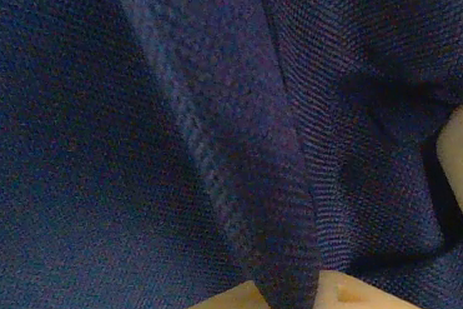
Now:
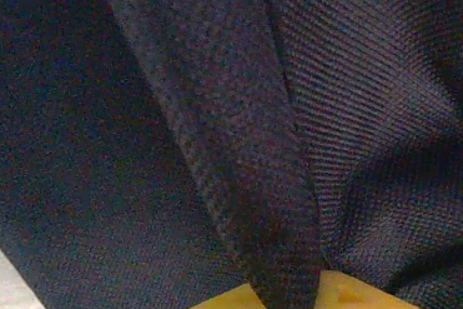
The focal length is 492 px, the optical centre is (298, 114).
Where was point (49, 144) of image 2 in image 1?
[49, 234]
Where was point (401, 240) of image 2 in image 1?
out of view
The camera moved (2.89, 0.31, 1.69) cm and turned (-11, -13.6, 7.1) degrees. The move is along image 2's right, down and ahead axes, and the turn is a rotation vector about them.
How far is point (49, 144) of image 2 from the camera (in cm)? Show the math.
Same point in image 1: (49, 234)
Lens distortion: small
Corrected for the turn = (49, 234) rotated by (11, 13.6, -7.1) degrees = (196, 151)
Shift in x = 196 - 49 = 147 px
Pixels from centre = 196 - 298 = -102 px
Depth = (focal length * move right - pixels from centre * move ahead) / shift = (492 * 2.89 - (-102) * 1.69) / 147 = (1421.88 - (-172.38)) / 147 = 1594.26 / 147 = 10.8 cm
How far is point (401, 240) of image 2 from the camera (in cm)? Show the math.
Same point in image 1: out of view, so can't triangulate
Depth by eye: about 11.9 cm
